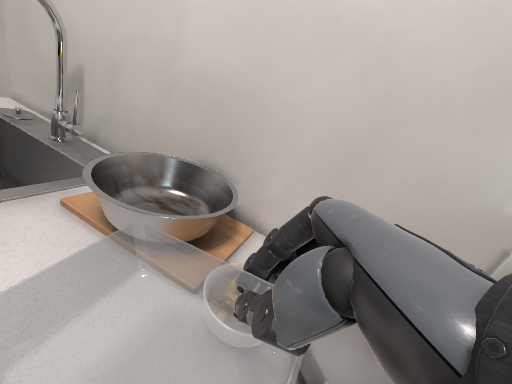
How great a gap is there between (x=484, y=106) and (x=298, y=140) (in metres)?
0.295

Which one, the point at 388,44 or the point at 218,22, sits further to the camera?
the point at 218,22

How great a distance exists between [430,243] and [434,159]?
0.409 meters

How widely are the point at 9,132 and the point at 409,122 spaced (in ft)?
3.350

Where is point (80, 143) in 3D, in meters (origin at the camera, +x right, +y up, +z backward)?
(-0.525, 0.145, -0.671)

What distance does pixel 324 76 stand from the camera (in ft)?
1.392

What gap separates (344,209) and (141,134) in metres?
0.657

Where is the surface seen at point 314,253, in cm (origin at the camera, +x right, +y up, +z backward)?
(2.3, -2.4, -8.9)

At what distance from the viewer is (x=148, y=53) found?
55.7 centimetres

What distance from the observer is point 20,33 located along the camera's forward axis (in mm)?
719

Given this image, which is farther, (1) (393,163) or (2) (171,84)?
(2) (171,84)

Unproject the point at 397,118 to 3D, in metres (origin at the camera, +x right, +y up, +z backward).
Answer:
(0.250, 0.130, -0.397)

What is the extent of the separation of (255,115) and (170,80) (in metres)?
0.242

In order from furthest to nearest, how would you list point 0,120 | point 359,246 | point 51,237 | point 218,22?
point 0,120
point 218,22
point 51,237
point 359,246

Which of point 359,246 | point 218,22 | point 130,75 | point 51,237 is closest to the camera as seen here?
point 359,246

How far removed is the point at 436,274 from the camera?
5.7cm

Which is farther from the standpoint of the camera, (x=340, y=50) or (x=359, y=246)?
(x=340, y=50)

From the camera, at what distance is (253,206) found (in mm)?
546

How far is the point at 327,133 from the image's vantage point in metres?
0.445

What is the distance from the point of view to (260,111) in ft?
1.593

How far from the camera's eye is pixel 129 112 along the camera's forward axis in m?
0.625

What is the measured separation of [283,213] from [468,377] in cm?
47.9

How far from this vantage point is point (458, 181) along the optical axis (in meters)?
0.385
